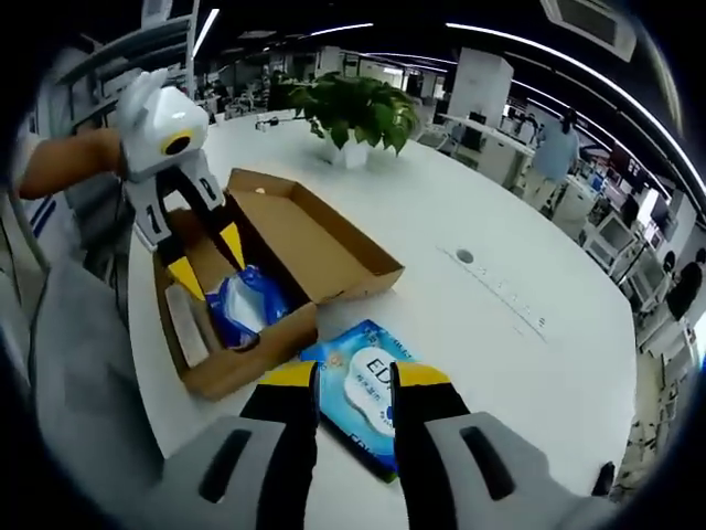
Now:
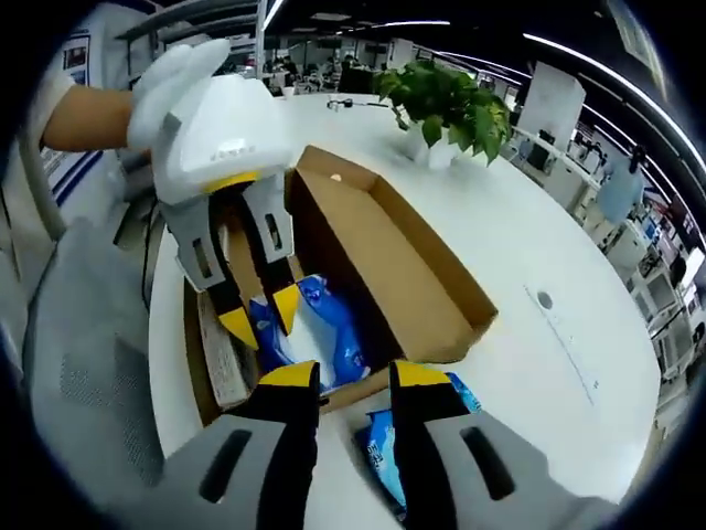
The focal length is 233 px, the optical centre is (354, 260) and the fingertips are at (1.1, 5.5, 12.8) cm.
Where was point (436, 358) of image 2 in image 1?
[333, 297]
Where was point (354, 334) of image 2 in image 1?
[281, 298]
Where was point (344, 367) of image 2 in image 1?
[276, 321]
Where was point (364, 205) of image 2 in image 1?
[285, 208]
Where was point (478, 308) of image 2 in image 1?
[383, 266]
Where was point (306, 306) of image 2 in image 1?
[243, 285]
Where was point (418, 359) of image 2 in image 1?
[320, 300]
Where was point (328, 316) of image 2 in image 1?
[259, 288]
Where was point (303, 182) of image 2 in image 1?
[234, 200]
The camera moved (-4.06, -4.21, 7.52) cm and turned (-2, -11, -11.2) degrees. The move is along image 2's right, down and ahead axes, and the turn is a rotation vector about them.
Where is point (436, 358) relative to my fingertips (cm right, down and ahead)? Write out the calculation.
In image 1: (333, 297)
Lens distortion: too large to triangulate
Depth by eye ≈ 15.0 cm
Right of the camera ≈ 5.9 cm
Down from the camera ≈ 7.0 cm
Offset = (right, down, depth) − fingertips = (5.9, 7.0, 15.0) − (1.1, 5.5, 12.8) = (4.8, 1.5, 2.2) cm
Between the fingers? no
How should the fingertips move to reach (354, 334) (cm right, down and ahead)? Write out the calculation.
In image 1: (281, 298)
Lens distortion: small
With the camera's turn undone = (281, 298) rotated by (2, 11, 11.2) degrees = (323, 278)
Disparity in y = 278 − 334 = -56 px
Pixels from centre = 278 − 260 = 18 px
Depth = (focal length × move down − pixels from centre × move ahead) ÷ disparity = (233 × (-4.21) − 18 × 7.52) ÷ (-56) = (-980.93 − 135.36) ÷ (-56) = -1116.29 ÷ (-56) = 19.9 cm
Right of the camera = (x − centre x) × depth ÷ focal length = (354 − 354) × 19.9 ÷ 233 = 0.0 cm
Down from the camera = (y − centre y) × depth ÷ focal length = (334 − 260) × 19.9 ÷ 233 = 6.3 cm
Offset = (right, down, depth) − fingertips = (0.0, 6.3, 19.9) − (1.1, 5.5, 12.8) = (-1.1, 0.8, 7.1) cm
Between the fingers? no
